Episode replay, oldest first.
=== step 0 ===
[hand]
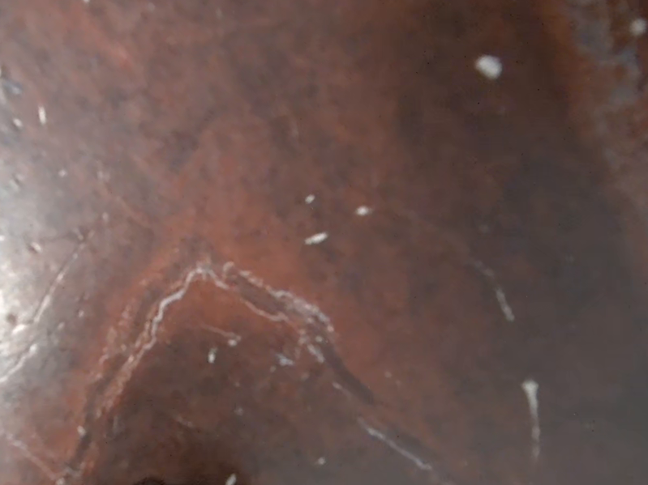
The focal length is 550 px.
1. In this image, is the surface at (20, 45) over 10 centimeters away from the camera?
no
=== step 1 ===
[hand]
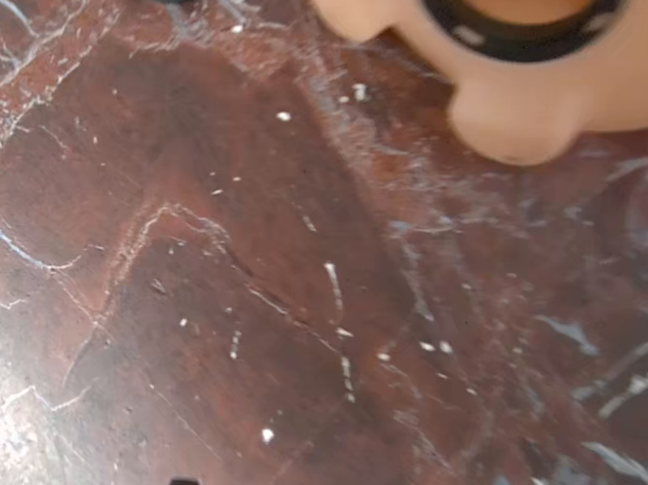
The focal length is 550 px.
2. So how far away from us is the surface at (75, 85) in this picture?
approximately 16.6 centimeters
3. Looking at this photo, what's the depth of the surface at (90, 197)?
approximately 16.6 centimeters
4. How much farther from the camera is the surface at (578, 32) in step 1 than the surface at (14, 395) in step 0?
6.5 centimeters
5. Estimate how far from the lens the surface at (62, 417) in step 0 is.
approximately 8.0 centimeters
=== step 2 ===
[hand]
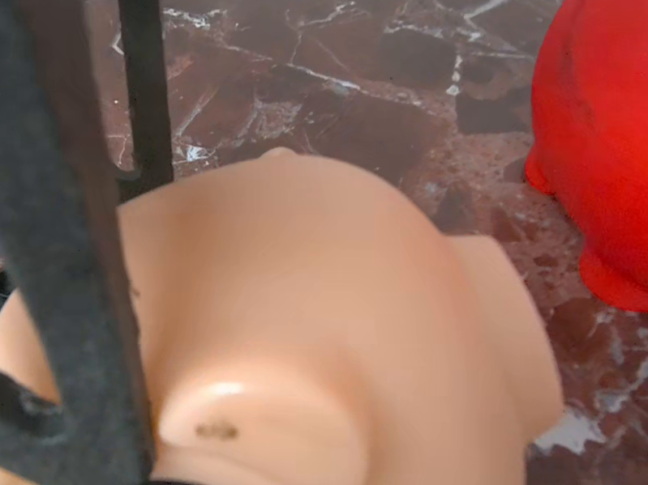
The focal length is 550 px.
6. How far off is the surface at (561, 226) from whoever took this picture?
approximately 23.1 centimeters
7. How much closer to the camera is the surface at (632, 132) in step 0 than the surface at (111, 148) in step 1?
7.5 centimeters
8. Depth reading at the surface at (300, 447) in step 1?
approximately 18.3 centimeters
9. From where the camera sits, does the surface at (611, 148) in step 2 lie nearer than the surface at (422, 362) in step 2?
no
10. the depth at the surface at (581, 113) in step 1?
approximately 15.5 centimeters
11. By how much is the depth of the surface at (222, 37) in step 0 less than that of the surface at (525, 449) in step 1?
12.9 centimeters
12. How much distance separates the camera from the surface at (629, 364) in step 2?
approximately 19.8 centimeters
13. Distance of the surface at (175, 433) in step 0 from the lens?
approximately 8.6 centimeters
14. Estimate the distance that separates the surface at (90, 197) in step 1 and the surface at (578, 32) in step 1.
approximately 13.4 centimeters
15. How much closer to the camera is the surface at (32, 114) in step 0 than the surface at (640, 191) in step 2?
9.6 centimeters
